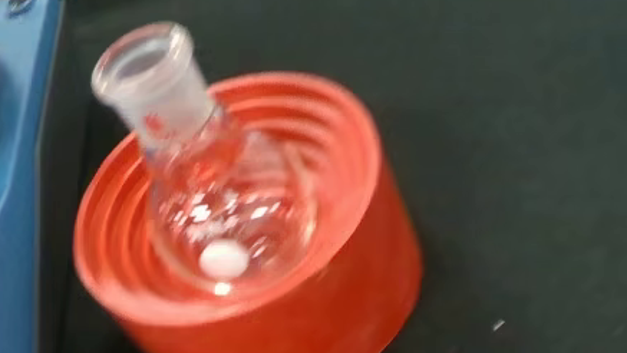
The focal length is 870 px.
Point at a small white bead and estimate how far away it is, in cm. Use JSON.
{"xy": [221, 259], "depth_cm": 23.7}
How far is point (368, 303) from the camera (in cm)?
24.0
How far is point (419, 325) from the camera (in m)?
0.257
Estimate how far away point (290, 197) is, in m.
0.242
